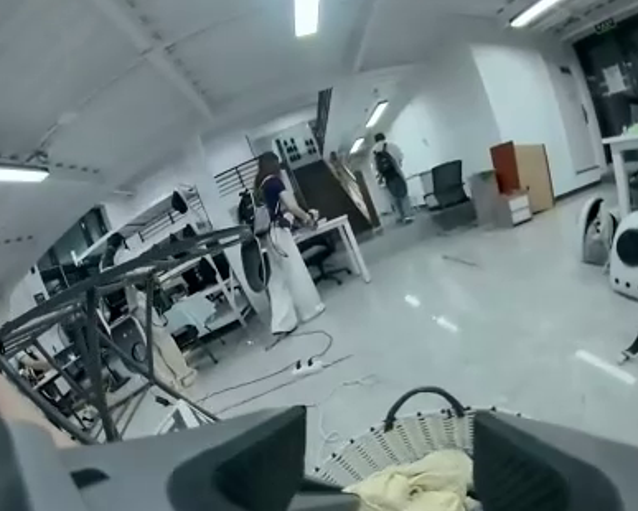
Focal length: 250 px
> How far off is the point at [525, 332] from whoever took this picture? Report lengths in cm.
84.3 centimetres
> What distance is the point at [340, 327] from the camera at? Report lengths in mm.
1867 millimetres
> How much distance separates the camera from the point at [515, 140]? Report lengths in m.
2.489 metres
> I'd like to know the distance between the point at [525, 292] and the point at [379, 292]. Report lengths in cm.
127.2 centimetres
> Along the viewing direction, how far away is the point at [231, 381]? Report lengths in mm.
1780 millimetres
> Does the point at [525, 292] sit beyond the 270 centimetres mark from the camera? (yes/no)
no
